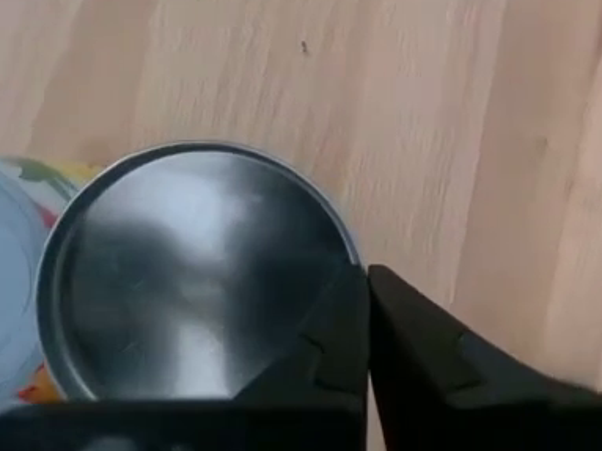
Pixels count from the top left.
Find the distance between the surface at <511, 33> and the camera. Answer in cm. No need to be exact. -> 24 centimetres
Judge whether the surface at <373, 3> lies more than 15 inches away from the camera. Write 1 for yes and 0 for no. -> 0
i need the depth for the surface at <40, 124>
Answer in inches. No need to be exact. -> 8 inches
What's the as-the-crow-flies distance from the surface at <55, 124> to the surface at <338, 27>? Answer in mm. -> 117 millimetres
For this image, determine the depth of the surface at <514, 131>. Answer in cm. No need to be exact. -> 24 centimetres
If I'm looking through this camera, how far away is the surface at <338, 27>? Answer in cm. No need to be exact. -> 20 centimetres
